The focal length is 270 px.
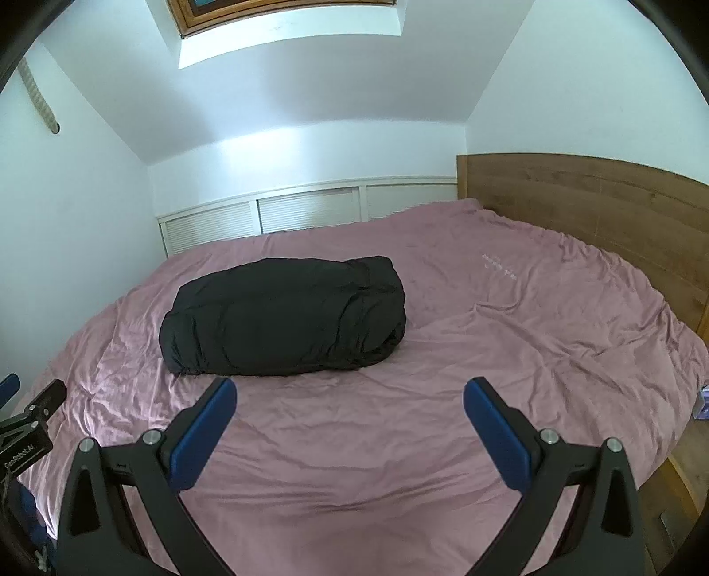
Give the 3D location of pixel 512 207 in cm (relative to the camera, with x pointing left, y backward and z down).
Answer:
(-87.5, -124.9, -49.1)

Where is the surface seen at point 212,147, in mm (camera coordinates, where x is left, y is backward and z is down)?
(964, -1515, -1041)

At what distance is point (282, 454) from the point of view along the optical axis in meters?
0.382

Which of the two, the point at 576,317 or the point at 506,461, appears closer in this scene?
the point at 506,461

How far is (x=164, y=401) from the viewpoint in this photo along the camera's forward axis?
48.6 centimetres

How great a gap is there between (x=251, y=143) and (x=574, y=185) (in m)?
1.869

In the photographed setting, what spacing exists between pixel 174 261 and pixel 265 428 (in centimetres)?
151.0

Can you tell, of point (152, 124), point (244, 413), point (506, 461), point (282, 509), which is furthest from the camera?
point (152, 124)

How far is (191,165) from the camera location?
1.550 metres

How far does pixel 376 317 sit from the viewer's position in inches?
22.54

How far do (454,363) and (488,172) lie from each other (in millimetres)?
1388

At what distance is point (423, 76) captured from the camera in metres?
1.240

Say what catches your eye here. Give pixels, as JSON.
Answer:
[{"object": "wooden headboard", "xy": [589, 199]}]

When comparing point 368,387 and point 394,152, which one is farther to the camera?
point 394,152

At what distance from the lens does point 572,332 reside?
51.2cm

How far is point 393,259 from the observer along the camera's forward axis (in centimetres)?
97.6

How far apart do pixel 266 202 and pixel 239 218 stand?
0.232 m

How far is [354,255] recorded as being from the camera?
1.042 metres
